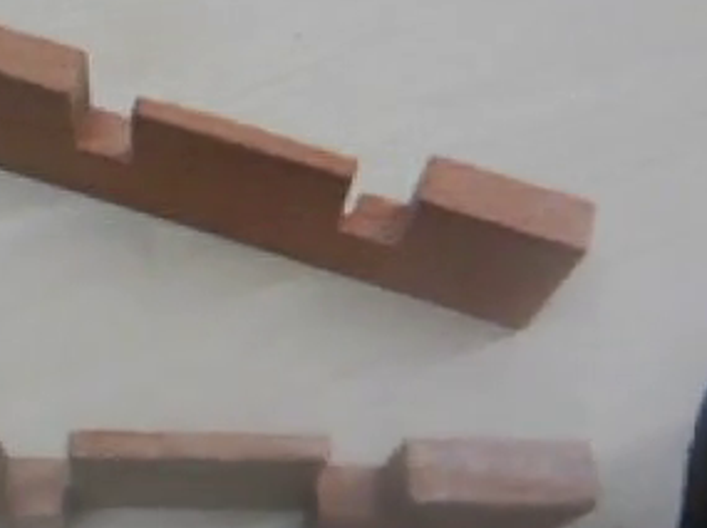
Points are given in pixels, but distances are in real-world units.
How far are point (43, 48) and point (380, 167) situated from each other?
1.88 inches

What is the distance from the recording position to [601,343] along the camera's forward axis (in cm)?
15.1

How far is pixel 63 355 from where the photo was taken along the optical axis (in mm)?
142

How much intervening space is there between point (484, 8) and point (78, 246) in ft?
0.21

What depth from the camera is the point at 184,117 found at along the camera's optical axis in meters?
0.13

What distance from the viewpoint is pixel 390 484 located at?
12.3 cm

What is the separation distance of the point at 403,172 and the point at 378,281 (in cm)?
1.6

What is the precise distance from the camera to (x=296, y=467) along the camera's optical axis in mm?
121

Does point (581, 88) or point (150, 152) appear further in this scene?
point (581, 88)

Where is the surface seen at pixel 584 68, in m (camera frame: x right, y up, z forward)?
(0.031, 0.026, 0.166)

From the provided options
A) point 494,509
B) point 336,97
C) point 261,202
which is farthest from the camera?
point 336,97

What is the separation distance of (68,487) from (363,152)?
58mm

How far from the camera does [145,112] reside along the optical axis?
128mm

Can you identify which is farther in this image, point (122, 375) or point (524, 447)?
point (122, 375)

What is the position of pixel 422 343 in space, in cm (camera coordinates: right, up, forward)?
(0.8, -0.9, 14.8)

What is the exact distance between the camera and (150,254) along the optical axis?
0.15 m

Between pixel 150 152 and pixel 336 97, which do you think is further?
pixel 336 97

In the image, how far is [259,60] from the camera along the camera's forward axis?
16.1 cm

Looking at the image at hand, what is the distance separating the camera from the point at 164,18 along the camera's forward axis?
0.530 feet

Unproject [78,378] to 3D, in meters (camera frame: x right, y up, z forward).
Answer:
(-0.032, -0.013, 0.141)

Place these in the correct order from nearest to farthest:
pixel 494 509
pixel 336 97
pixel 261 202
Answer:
pixel 494 509, pixel 261 202, pixel 336 97

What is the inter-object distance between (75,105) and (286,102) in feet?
0.12
